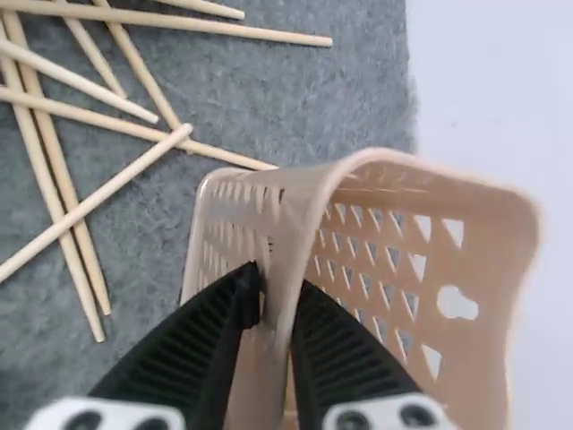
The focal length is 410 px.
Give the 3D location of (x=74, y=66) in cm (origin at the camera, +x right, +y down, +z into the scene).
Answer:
(-10.1, -7.0, 19.8)

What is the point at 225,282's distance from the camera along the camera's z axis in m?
0.119

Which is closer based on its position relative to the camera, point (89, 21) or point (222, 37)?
point (89, 21)

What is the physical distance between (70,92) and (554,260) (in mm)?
312

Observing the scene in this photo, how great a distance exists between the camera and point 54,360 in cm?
20.7

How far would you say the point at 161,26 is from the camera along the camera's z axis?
0.214m

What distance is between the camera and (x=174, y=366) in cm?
8.8

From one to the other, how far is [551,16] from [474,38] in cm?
4.7

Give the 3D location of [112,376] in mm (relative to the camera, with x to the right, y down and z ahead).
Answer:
(-35, 34, 83)

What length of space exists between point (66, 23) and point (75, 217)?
92mm

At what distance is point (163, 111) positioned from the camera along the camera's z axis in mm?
221

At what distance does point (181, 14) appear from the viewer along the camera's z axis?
21.9cm

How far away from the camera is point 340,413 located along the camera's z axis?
2.94 inches

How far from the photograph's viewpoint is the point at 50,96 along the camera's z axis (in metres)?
0.192

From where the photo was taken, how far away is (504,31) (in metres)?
0.269

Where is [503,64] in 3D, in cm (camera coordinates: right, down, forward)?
(14.8, -9.8, 27.4)

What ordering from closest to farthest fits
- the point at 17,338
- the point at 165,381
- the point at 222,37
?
1. the point at 165,381
2. the point at 17,338
3. the point at 222,37

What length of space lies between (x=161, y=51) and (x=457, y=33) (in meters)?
0.204

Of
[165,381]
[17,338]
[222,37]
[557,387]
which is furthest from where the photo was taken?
[557,387]

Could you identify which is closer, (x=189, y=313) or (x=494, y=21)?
(x=189, y=313)

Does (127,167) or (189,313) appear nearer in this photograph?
(189,313)

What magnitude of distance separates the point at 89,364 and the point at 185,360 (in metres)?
0.158

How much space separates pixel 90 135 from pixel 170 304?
4.00 inches
